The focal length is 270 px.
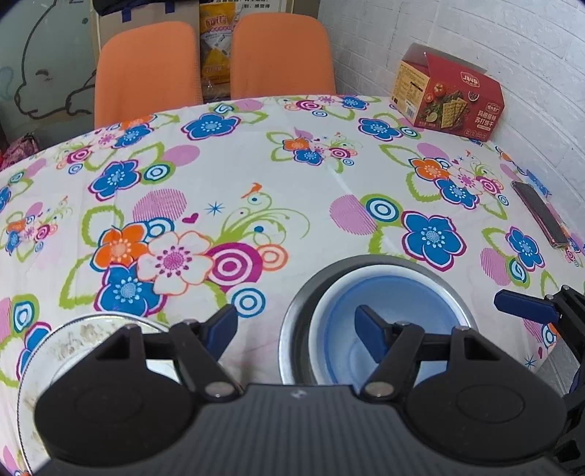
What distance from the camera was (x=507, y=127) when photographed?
0.455 meters

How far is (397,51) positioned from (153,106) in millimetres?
793

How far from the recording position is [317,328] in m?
0.154

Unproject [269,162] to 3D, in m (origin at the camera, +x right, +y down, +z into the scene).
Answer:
(-0.040, -0.101, 0.327)

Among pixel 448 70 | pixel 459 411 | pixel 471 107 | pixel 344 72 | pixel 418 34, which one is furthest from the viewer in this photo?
pixel 344 72

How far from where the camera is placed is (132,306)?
189 millimetres

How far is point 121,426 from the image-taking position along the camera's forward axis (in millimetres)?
40

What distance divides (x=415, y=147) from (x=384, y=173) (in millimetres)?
122

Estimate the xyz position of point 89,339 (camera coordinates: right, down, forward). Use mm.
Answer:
(-150, 67, 140)

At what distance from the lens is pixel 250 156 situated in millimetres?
331

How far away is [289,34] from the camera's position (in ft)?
2.349

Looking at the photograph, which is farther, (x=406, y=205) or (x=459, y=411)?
(x=406, y=205)

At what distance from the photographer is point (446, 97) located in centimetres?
41.2

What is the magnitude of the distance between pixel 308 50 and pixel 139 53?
558mm

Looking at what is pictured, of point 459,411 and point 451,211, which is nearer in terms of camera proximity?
point 459,411

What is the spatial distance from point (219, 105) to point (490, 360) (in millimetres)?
499

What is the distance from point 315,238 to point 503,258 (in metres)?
0.244

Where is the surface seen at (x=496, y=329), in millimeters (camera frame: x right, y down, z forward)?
(195, 86, 213)

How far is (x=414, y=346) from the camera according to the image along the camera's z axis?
7.9cm

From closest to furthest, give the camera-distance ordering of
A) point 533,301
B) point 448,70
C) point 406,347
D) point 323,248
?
point 406,347 < point 533,301 < point 323,248 < point 448,70

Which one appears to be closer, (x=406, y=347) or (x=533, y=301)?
(x=406, y=347)

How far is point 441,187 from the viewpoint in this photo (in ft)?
1.131

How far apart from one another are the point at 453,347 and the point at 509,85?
666mm
